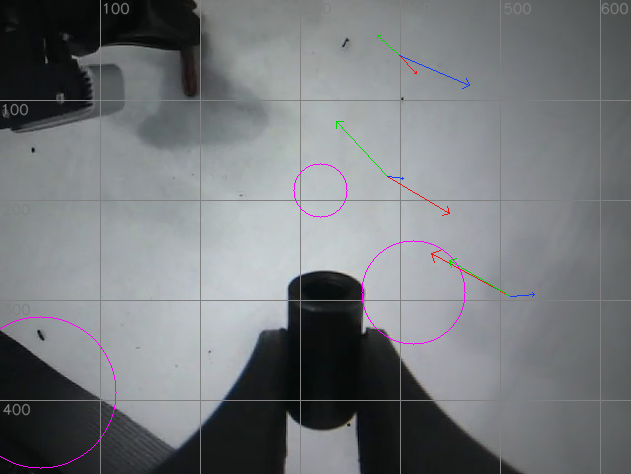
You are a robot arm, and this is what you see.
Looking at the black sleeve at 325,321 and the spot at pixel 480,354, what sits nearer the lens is the black sleeve at 325,321.
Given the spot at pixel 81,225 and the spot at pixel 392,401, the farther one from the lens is the spot at pixel 81,225.
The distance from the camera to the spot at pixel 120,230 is 13.6 inches.
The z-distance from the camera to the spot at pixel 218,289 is 12.9 inches.
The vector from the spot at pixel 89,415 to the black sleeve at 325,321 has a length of 11.3 inches.
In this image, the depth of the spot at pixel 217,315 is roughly 12.8 inches.
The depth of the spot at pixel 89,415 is 12.6 inches.
